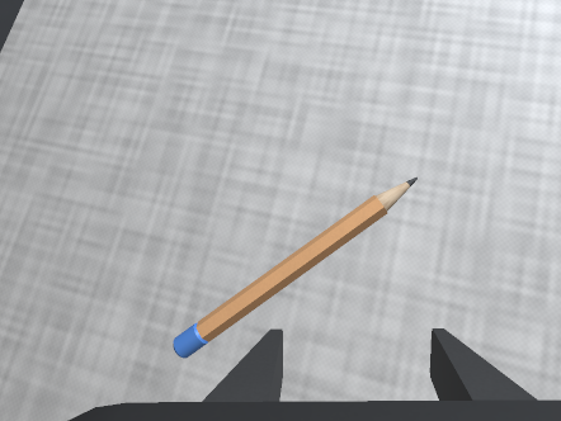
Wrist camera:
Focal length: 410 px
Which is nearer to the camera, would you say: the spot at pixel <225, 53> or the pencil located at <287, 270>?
the pencil located at <287, 270>
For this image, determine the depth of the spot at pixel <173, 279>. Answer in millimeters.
183 millimeters
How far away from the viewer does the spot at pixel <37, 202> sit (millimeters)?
208 millimeters
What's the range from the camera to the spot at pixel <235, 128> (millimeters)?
186 millimeters
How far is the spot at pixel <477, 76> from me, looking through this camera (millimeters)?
159 millimeters
